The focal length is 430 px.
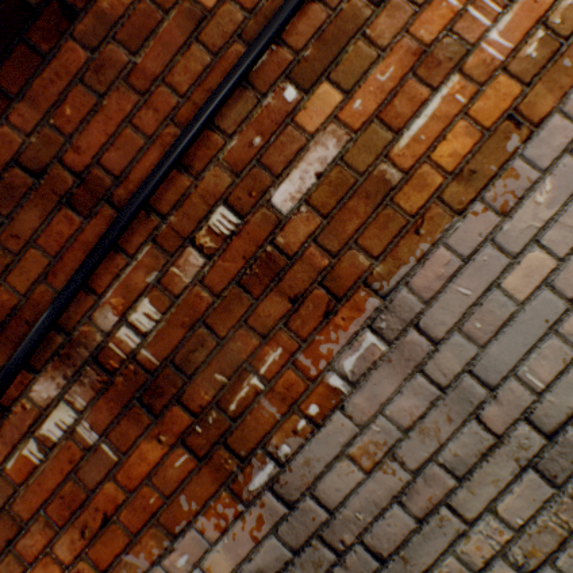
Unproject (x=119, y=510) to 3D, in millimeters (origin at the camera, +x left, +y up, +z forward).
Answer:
(509, -676, 1331)

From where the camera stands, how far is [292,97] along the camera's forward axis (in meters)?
1.24

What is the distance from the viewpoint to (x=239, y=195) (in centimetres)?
127

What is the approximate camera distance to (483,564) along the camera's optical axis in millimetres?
1194

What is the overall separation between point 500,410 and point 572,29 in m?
1.05

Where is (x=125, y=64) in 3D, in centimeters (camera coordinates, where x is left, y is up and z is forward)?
(48, 66, 124)

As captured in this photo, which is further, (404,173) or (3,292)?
(3,292)

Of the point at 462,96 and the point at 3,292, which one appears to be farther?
the point at 3,292

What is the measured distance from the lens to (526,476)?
3.88 ft

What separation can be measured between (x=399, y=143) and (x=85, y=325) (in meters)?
1.08

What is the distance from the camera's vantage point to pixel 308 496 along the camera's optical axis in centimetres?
126

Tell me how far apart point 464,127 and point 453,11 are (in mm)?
331

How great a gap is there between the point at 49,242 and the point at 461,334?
4.07 feet

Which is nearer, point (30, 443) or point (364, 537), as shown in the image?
point (364, 537)

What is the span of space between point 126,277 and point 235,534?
822 millimetres

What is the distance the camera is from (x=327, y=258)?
4.09 ft

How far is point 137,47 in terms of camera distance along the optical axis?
124 centimetres

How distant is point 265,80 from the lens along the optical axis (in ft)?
4.08

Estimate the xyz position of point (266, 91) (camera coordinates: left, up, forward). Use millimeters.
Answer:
(59, 576, 1245)

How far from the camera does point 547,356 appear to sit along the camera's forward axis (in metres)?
1.17

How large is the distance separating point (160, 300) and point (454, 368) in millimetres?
867
